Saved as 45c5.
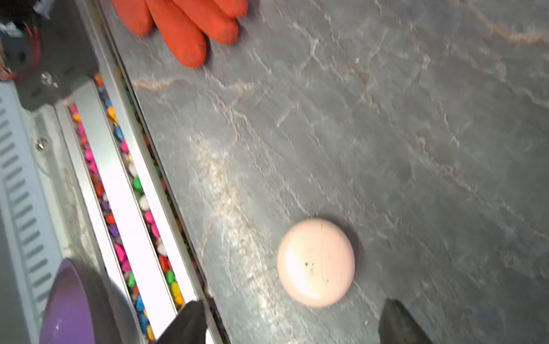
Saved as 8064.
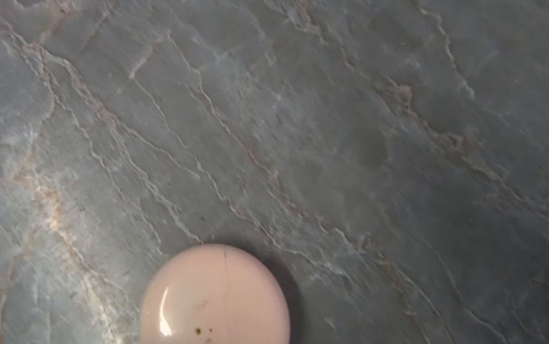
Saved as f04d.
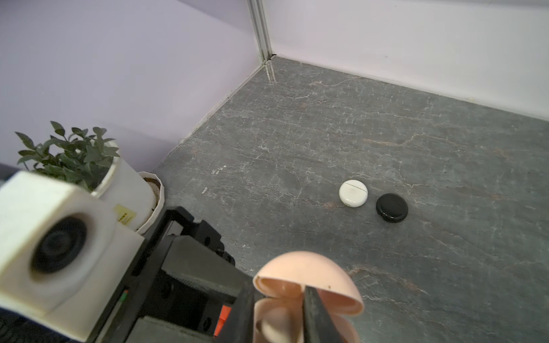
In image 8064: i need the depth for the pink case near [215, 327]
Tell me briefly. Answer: 4.9 inches.
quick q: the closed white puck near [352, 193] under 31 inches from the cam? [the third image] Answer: Yes
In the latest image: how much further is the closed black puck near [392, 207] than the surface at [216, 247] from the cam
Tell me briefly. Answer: By about 7.9 inches.
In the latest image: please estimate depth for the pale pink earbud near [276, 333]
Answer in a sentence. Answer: The depth is 3.5 inches.
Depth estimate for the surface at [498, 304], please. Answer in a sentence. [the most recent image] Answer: Its depth is about 11.5 inches.
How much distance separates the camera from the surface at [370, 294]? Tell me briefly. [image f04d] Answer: 13.0 inches from the camera.
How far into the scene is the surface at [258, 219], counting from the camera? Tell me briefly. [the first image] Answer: About 9.4 inches from the camera.
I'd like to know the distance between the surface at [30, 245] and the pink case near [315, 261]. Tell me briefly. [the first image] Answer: About 9.1 inches.
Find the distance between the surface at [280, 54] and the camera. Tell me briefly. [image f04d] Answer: Looks like 29.9 inches.
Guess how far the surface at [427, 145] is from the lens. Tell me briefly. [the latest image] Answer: Roughly 17.6 inches.
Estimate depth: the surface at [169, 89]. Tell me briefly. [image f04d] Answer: Roughly 22.9 inches.
